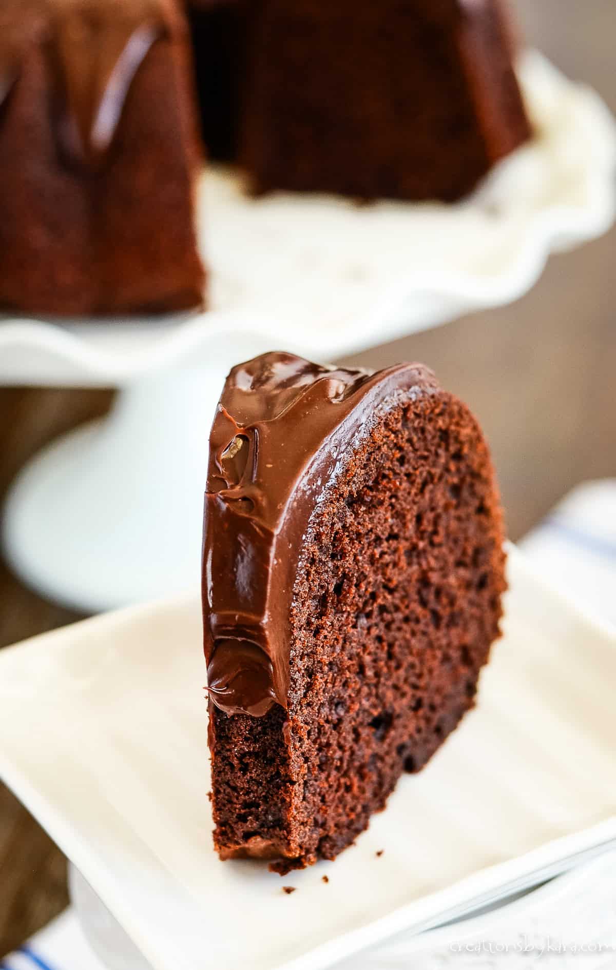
- distance between the spot at pixel <338, 729> and the slice of chocolate cake seen at <340, 594> (meters): 0.029
- distance between the spot at pixel <536, 719> and the spot at pixel <416, 733> (meters): 0.025
- camera depth of the slice of chocolate cake seen at <340, 594> (meters): 0.336
- depth to the spot at pixel <416, 733> (meters): 0.369
